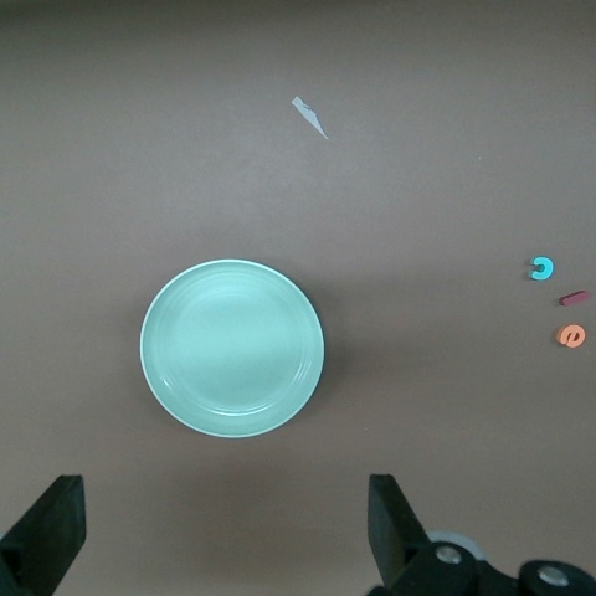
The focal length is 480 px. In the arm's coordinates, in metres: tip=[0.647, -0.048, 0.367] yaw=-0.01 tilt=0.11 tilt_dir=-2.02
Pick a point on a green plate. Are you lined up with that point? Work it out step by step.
Green plate: pixel (231, 332)
Spot straight below the gripper: (265, 296)
Error right in the picture: about -0.038 m
Error up in the picture: about -0.039 m
Picture right, in the arm's axes = (cos(yaw), sin(yaw)) = (cos(-0.01), sin(-0.01)) = (1.000, -0.010)
Picture up, in the arm's axes = (-sin(yaw), cos(yaw)) = (0.010, 1.000)
Move = error right * picture right + error up * picture up = -0.038 * (1.000, -0.010) + (-0.039) * (0.010, 1.000) = (-0.038, -0.039) m
Goal = tip + move = (0.647, -0.048) + (-0.038, -0.039) = (0.609, -0.087) m
Length of the move = sqrt((-0.038)^2 + (-0.039)^2) = 0.054 m
Lined up (within 0.02 m)? 0.054 >= 0.02, so no
